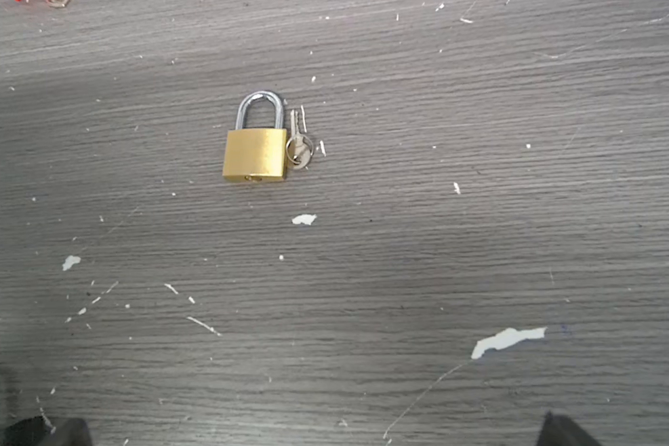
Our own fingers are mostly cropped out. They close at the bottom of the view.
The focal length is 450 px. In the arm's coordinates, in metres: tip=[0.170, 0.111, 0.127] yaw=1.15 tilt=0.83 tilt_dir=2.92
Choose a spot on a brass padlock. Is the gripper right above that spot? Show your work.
Brass padlock: at (255, 146)
Where the gripper would land: (373, 393)
Offset right in the image ≈ -0.060 m
Offset up in the image ≈ 0.119 m
Image right, in the arm's axes = (cos(yaw), sin(yaw)) = (cos(1.15), sin(1.15)) = (0.408, 0.913)
Image up, in the arm's axes = (-sin(yaw), cos(yaw)) = (-0.913, 0.408)
Move = offset right × image right + offset up × image up = -0.060 × (0.408, 0.913) + 0.119 × (-0.913, 0.408) = (-0.133, -0.006) m
Target = tip + move = (0.170, 0.111) + (-0.133, -0.006) = (0.037, 0.105) m
Length of the move = √((-0.133)² + (-0.006)²) = 0.133 m
Lined up (within 0.02 m)? 0.133 ≥ 0.02, so no
